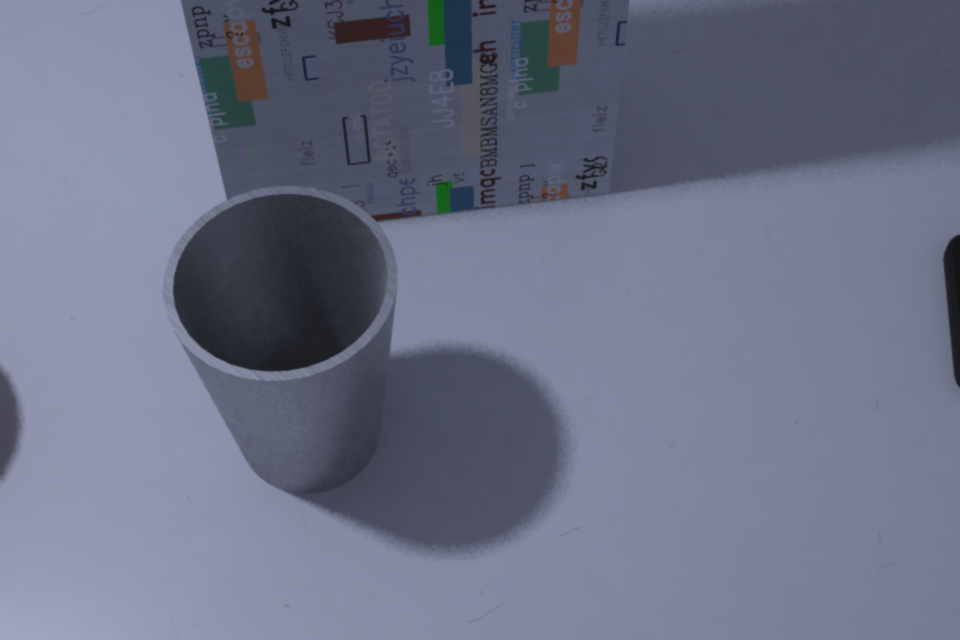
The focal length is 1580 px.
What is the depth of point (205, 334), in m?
0.496
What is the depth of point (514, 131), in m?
0.559
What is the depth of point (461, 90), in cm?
53.6
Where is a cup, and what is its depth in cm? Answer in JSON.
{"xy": [288, 314], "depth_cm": 52.7}
